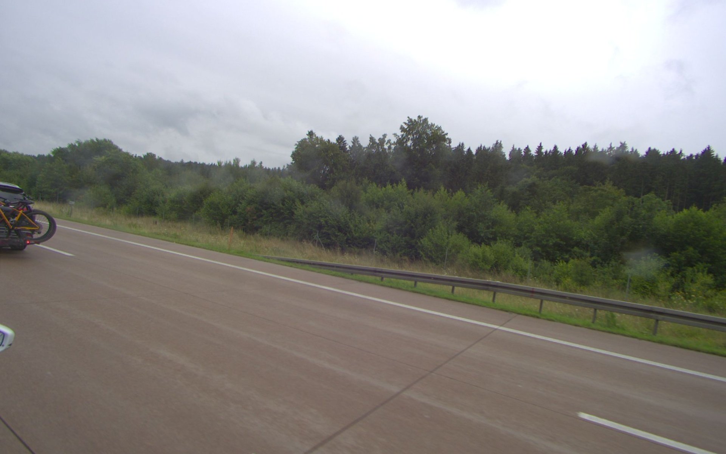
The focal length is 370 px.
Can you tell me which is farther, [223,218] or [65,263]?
[223,218]

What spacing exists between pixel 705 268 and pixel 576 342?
80.5ft

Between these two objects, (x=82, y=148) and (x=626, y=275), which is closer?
(x=626, y=275)

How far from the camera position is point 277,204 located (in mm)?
34145

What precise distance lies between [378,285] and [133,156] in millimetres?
72780

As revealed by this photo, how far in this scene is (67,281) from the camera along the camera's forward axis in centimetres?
683

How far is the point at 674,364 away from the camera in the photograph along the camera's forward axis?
6755mm

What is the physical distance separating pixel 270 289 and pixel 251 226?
29.5m

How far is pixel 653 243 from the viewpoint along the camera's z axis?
90.6 feet

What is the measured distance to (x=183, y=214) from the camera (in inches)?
1763

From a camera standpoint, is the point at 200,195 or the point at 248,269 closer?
the point at 248,269

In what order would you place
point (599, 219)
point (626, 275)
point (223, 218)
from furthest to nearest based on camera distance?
point (223, 218)
point (599, 219)
point (626, 275)

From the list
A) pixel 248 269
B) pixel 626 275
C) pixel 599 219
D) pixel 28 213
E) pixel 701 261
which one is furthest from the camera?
pixel 599 219

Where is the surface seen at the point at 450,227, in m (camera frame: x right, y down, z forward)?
(7.20, -0.75, 31.51)

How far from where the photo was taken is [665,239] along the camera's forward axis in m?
27.3

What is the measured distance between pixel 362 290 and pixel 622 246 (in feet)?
83.4

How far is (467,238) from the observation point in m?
31.5

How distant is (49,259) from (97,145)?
7166 cm

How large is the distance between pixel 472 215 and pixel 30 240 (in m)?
30.9

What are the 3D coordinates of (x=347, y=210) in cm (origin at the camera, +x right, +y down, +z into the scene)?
(-144, -212, 3082)

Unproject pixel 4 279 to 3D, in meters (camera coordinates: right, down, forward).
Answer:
(-6.21, 0.70, 6.44)

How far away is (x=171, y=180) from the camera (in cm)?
6790

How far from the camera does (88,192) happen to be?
5923cm
